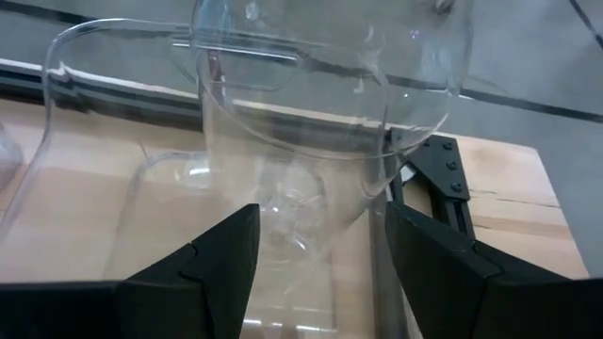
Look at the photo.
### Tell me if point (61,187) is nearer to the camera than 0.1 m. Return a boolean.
False

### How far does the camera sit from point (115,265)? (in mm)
194 mm.

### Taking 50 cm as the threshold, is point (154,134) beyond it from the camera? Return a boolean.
False

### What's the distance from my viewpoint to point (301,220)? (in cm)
22.1 cm.

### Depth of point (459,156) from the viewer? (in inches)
10.3 in.

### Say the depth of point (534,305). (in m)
0.049 m.

